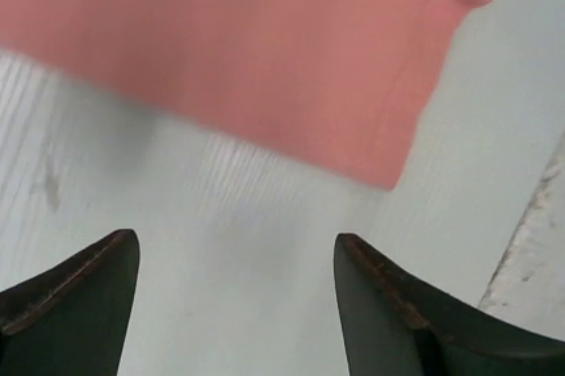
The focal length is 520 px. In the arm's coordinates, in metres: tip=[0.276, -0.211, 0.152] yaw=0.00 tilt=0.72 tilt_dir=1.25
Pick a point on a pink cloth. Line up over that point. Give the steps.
Pink cloth: at (276, 1)
Spot straight below the gripper: (180, 168)
Gap right in the picture ≈ 0.049 m
Gap up in the picture ≈ 0.084 m
Picture right, in the arm's axes = (cos(yaw), sin(yaw)) = (cos(0.00), sin(0.00)) = (1.000, 0.000)
Picture up, in the arm's axes = (-sin(yaw), cos(yaw)) = (0.000, 1.000)
Move = gap right × picture right + gap up × picture up = 0.049 × (1.000, 0.000) + 0.084 × (0.000, 1.000) = (0.049, 0.084) m
New position = tip + move = (0.276, -0.211) + (0.049, 0.084) = (0.325, -0.127) m
Distance to move = √(0.049² + 0.084²) = 0.097 m
Lined up already (within 0.02 m)? 0.097 ≥ 0.02, so no
